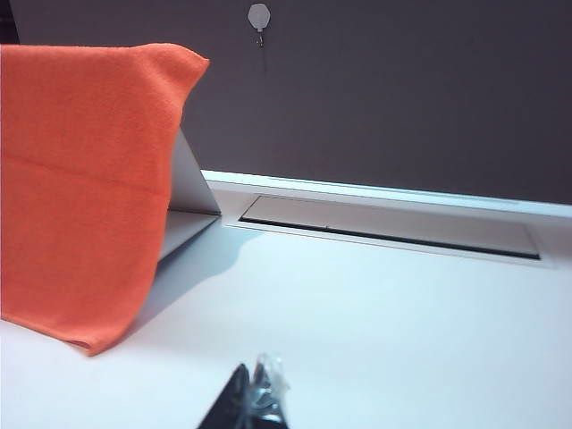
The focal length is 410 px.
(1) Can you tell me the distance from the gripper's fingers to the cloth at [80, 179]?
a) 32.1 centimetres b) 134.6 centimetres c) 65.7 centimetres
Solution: a) 32.1 centimetres
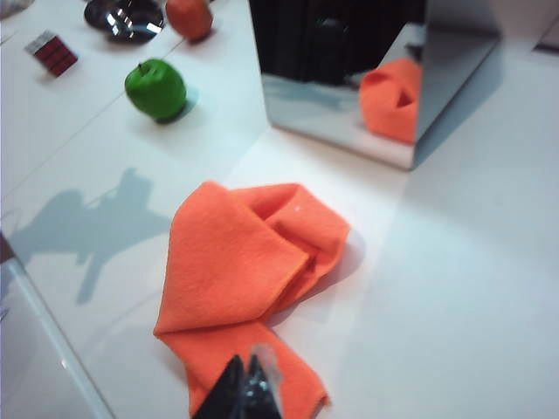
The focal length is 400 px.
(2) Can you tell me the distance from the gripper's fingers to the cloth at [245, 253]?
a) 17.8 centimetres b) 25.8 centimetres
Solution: b) 25.8 centimetres
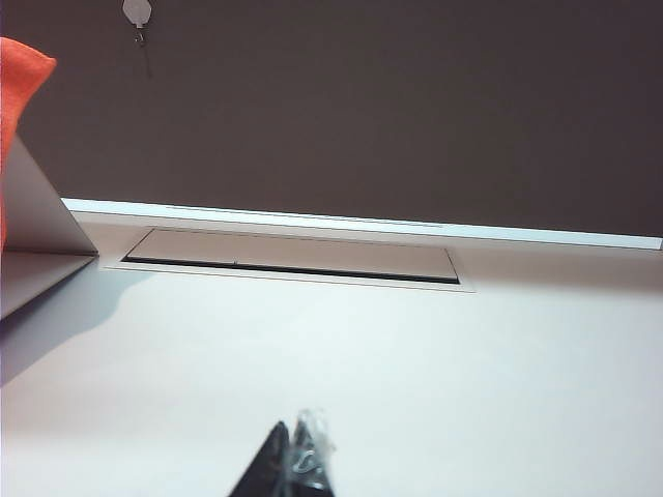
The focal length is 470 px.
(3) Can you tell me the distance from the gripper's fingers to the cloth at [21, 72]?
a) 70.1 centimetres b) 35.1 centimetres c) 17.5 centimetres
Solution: b) 35.1 centimetres
